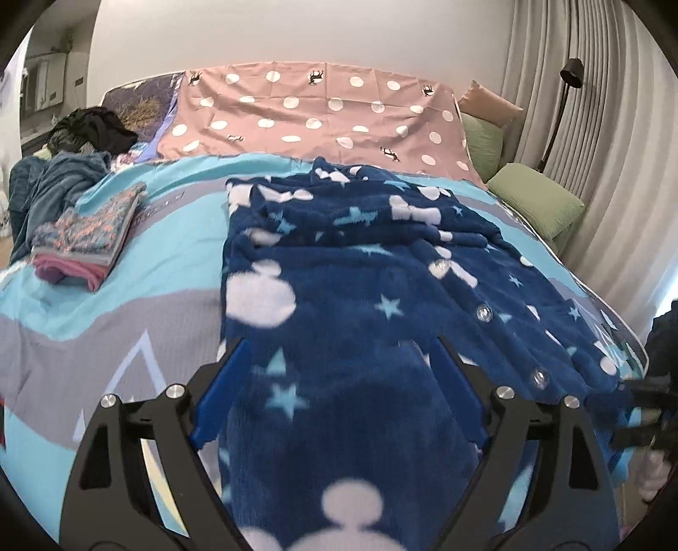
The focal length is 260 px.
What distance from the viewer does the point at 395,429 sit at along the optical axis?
0.401 feet

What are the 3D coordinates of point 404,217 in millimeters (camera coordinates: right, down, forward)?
(80, -64, 313)

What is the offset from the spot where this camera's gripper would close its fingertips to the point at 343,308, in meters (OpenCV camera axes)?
(0.004, -0.003, 0.081)

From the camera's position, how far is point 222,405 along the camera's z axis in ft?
0.250

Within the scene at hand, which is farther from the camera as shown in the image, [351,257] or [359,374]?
[351,257]

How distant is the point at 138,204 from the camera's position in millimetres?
492

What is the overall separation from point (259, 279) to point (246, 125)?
3.126ft

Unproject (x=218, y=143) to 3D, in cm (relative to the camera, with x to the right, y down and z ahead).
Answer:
(-44.1, -45.6, 79.5)

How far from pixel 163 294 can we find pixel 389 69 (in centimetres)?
148.3

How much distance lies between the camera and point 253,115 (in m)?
0.937

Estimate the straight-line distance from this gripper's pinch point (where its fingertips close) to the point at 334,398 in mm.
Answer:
40

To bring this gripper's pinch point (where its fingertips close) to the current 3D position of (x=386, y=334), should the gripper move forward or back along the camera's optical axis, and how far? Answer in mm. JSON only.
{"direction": "forward", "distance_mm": 62}

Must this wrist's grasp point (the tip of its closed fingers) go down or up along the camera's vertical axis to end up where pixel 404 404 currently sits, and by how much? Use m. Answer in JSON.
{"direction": "down", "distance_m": 0.045}

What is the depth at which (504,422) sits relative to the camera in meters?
0.052

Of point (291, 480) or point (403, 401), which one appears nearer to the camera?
point (291, 480)

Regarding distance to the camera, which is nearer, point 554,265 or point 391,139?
point 554,265

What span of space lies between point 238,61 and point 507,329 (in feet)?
4.862

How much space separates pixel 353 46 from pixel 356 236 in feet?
4.371

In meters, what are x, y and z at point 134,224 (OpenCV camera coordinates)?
(-0.461, -0.102, 0.447)

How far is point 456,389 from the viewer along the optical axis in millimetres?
80

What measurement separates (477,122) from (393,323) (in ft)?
5.015

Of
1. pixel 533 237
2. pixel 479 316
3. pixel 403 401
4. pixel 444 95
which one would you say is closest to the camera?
pixel 403 401

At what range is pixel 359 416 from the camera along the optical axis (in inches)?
5.08

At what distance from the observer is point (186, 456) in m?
0.042

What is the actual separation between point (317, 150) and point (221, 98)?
23.20 inches

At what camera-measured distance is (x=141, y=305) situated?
8.11 inches

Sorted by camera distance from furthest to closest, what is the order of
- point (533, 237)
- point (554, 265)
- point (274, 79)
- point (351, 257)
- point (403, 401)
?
point (274, 79) > point (533, 237) > point (554, 265) > point (351, 257) > point (403, 401)
